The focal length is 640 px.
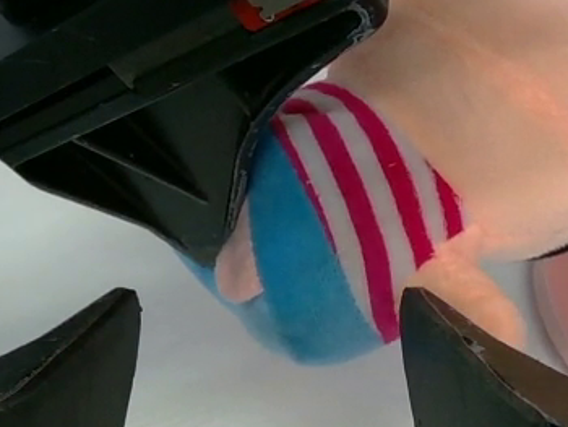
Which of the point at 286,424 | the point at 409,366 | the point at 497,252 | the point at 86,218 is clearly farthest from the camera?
the point at 86,218

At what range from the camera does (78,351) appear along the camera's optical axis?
0.10 meters

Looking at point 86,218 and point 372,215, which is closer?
point 372,215

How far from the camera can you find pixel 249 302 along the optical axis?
173 millimetres

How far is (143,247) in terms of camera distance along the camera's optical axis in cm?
36.5

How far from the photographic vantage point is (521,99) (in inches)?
6.03

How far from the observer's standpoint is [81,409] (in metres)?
0.11

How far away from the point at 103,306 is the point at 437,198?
8.3cm

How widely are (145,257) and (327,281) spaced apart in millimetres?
222

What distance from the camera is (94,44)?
0.11m

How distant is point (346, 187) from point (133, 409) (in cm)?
20.5

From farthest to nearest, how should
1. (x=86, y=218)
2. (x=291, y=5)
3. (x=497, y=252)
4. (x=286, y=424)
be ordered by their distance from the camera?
(x=86, y=218) > (x=286, y=424) > (x=497, y=252) > (x=291, y=5)

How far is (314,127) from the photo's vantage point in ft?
0.53

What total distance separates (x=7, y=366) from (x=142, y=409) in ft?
0.75

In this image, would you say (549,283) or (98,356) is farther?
(549,283)

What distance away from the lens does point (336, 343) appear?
0.545 ft

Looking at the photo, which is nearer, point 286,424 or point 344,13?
point 344,13

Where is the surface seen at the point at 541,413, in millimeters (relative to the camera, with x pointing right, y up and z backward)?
(32, -25, -79)

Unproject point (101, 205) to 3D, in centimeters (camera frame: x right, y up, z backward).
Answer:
(-4.9, 0.2, -17.2)

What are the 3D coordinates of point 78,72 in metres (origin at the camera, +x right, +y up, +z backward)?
(-0.037, 0.025, -0.114)

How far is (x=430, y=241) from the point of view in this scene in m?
0.15

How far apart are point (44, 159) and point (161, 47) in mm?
61
